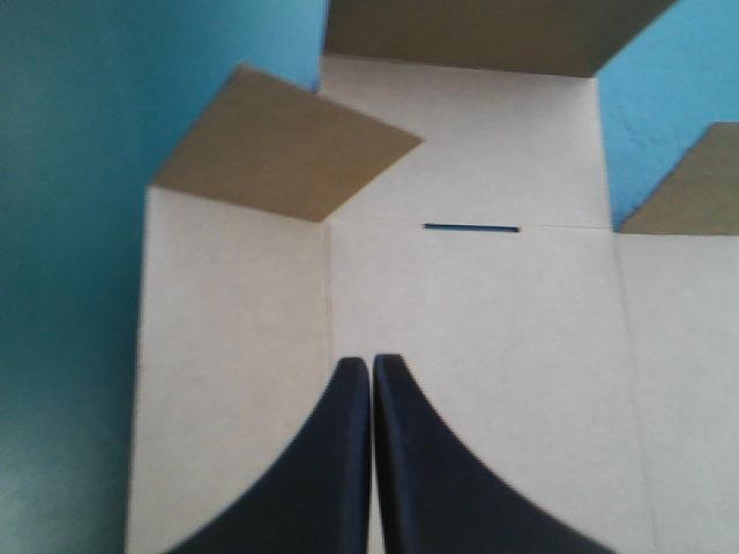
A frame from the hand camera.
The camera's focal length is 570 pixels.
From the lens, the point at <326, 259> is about 32.1cm away.
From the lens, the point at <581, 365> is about 33.9cm away.
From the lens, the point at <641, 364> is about 34.7cm away.
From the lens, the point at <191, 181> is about 27.1cm away.
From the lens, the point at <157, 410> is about 24.7cm away.
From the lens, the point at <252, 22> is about 34.9cm away.
